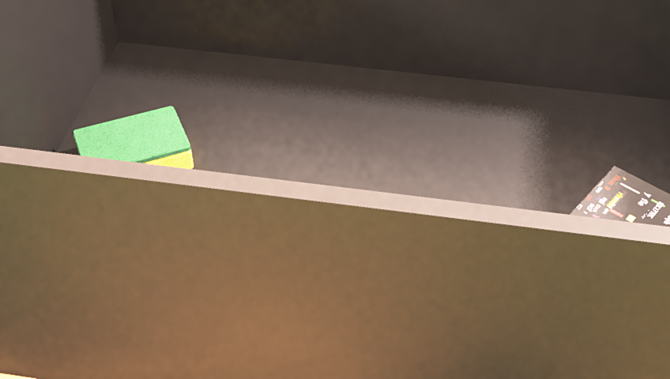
- nearer the camera? the point at (163, 272) or the sponge at (138, 140)
Answer in a sentence.
- The point at (163, 272) is in front.
- Does the point at (280, 249) sit beyond the 20 cm mark from the camera? Yes or no?
- Yes
- Pick the farther one: the point at (63, 304) or the point at (271, 148). Answer in a sentence.
- I'd go with the point at (271, 148).
- the depth at the point at (90, 155)? I need it in centimeters. Answer in a sentence.
- It's roughly 72.6 cm from the lens.
- How far does the camera sit from the point at (323, 215)? I need it in centimeters. Tell me briefly.
- 43.8 cm, roughly.
- What's the range from the camera to the point at (517, 29)? I need it in centimeters. Tell me briefly.
- 79.6 cm or so.
- Distance between the sponge at (138, 140) and the point at (517, 29) please
I need it in centimeters. Tell me briefly.
- Approximately 35.8 cm.
